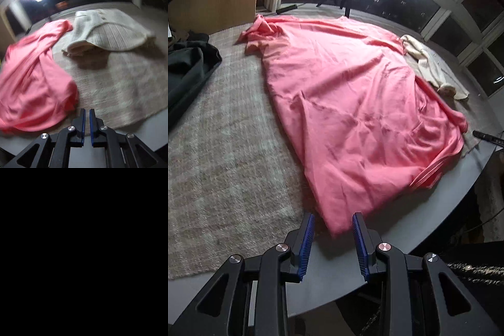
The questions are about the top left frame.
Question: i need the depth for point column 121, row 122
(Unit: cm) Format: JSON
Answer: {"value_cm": 15.1}

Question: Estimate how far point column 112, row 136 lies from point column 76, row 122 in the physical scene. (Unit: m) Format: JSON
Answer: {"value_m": 0.048}

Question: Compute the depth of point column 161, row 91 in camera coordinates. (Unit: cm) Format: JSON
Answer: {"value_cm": 15.2}

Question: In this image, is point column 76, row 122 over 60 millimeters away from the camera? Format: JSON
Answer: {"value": true}

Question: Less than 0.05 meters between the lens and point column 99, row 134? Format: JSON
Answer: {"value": false}

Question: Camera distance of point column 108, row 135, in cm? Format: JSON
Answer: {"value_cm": 7.5}

